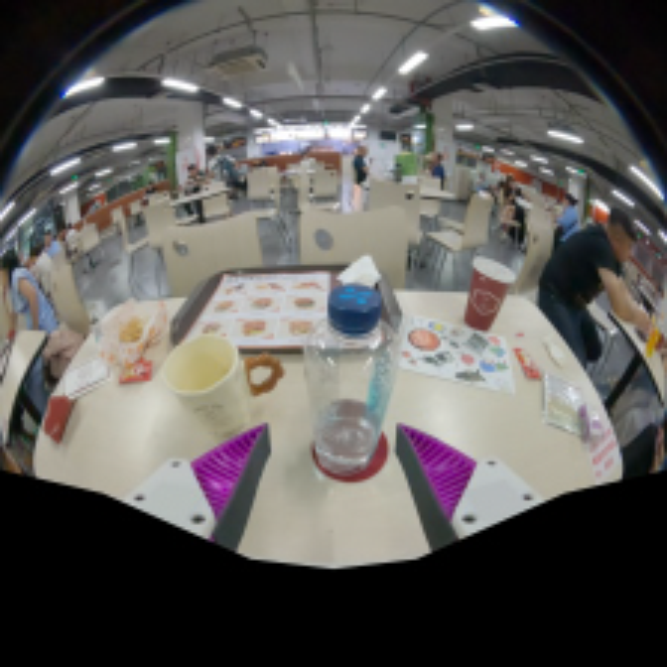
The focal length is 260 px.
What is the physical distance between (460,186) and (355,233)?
5795mm

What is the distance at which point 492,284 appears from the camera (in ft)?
1.274

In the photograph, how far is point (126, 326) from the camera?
15.85 inches

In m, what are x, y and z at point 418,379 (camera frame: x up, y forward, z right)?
(-0.071, 0.370, 0.124)

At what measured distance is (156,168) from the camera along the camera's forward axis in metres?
4.287

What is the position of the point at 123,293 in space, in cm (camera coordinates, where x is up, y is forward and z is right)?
(43.9, 217.0, -239.3)

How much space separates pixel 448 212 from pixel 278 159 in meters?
4.029

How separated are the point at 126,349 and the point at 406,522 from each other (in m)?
0.507

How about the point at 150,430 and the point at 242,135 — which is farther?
the point at 242,135

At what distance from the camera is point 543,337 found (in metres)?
0.441

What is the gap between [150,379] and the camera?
1.162 feet

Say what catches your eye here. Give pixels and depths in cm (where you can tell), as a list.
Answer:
- red-brown paper cup (489,290): 39.9 cm
- pale table (299,507): 22.7 cm
- cream-coloured cup (206,370): 30.2 cm
- clear plastic water bottle (355,370)

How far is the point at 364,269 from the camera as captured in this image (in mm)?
557

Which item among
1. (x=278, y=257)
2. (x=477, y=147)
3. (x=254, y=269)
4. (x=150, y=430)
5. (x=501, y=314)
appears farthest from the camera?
(x=477, y=147)

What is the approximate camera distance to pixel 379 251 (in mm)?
755

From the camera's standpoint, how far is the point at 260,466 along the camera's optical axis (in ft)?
0.377
